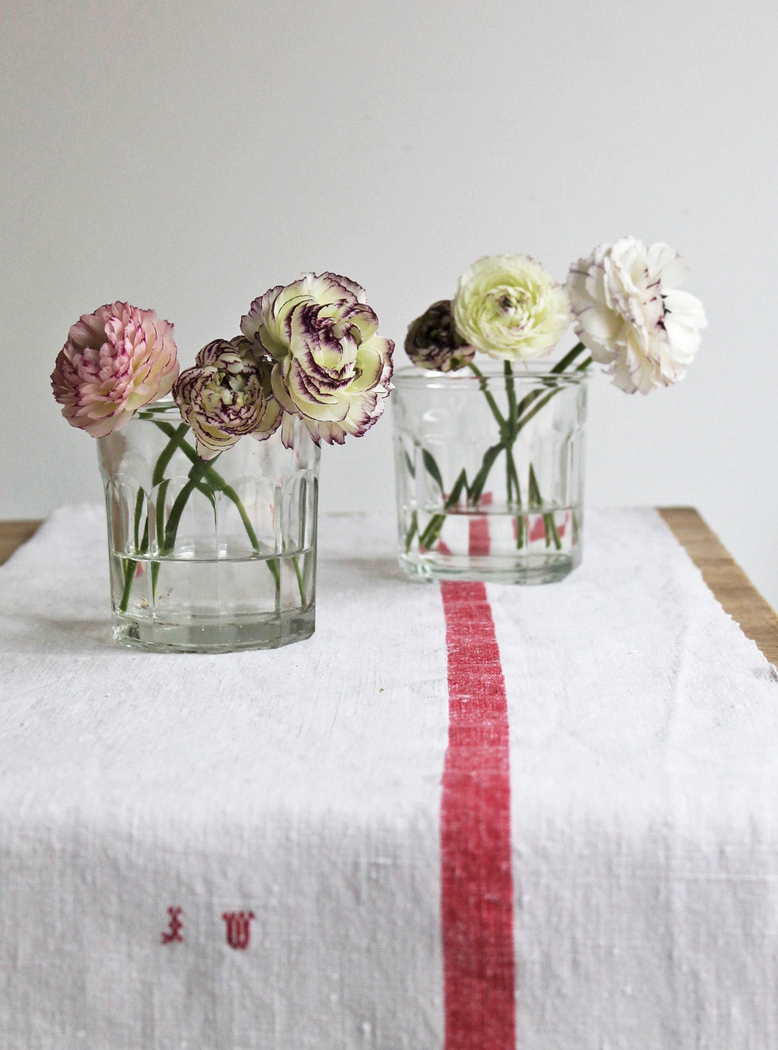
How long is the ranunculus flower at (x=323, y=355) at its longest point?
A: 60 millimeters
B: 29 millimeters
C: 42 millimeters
A
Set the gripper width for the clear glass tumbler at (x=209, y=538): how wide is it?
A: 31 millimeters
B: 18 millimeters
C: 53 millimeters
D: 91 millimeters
D
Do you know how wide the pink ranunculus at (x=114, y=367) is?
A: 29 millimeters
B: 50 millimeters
B
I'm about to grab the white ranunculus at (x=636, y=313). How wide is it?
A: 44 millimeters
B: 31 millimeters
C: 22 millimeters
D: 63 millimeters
D
